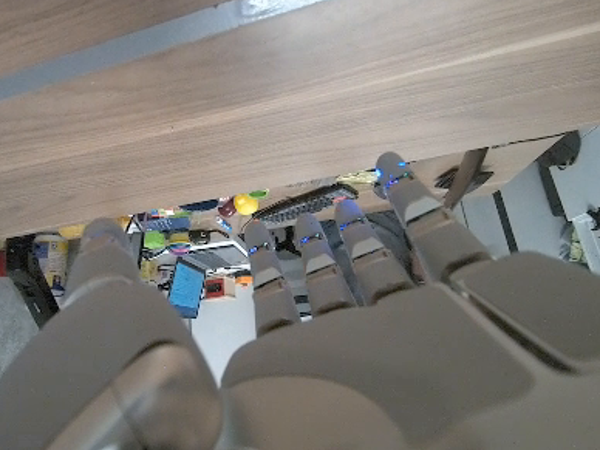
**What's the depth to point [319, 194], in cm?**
93.0 cm or so.

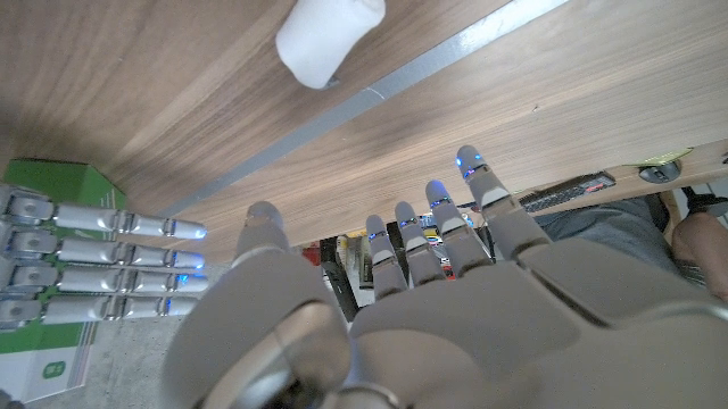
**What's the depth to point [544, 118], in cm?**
22.2 cm or so.

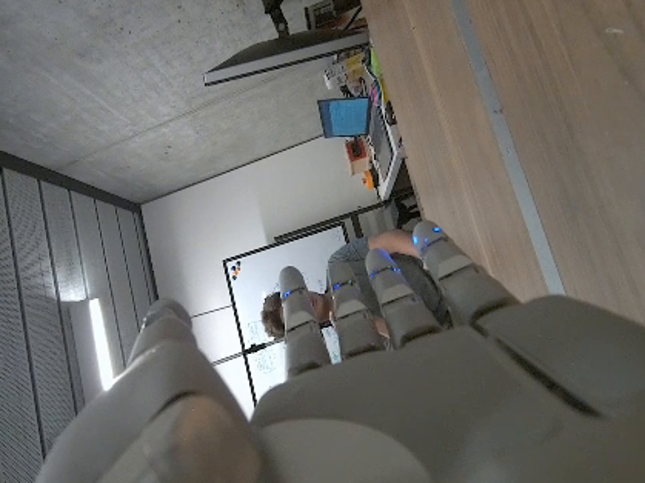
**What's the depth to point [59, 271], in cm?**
155.0 cm or so.

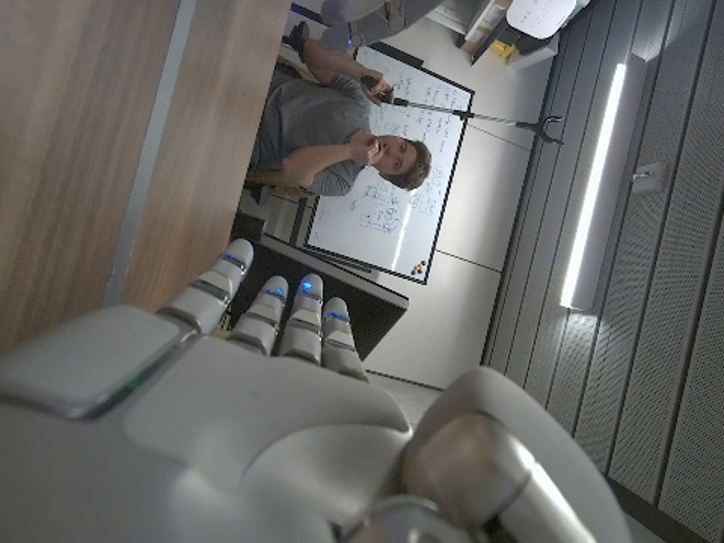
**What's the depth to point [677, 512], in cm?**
112.0 cm or so.

